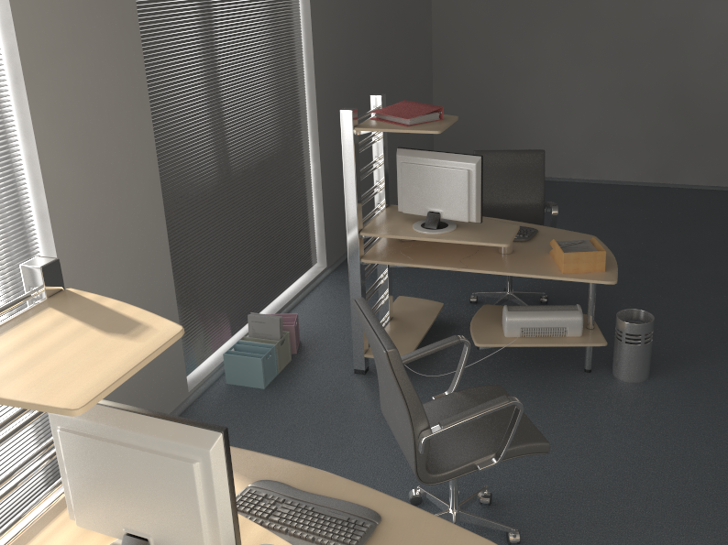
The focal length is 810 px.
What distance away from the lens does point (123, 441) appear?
2.00 metres

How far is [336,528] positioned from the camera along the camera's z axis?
2.40m

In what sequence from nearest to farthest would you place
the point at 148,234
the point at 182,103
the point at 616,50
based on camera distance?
the point at 148,234
the point at 182,103
the point at 616,50

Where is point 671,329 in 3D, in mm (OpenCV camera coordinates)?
(1989, 368, 5178)

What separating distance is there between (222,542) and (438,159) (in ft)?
9.21

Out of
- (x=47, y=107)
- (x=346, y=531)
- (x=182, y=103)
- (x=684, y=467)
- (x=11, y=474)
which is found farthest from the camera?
(x=182, y=103)

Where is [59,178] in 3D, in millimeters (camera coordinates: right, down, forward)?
(-1286, -400, 3496)

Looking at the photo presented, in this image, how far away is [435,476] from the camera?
3.05m

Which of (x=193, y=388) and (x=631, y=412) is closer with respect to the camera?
(x=631, y=412)

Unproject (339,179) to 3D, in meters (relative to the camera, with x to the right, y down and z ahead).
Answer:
(-0.19, -0.74, 6.45)

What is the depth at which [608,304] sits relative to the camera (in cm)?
558

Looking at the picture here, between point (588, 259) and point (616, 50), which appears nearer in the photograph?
point (588, 259)

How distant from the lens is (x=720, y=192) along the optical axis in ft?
26.0

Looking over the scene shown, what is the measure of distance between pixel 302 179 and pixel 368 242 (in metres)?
1.39

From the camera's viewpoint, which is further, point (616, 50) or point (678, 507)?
point (616, 50)

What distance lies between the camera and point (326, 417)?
4.40 m

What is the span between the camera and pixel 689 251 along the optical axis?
646 centimetres

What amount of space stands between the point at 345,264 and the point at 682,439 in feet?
10.5

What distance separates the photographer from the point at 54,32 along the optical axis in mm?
3387

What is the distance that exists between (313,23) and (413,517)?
4134 mm

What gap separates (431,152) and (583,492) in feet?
6.31

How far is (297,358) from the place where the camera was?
506 centimetres

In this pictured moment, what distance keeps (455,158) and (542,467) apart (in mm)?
1652
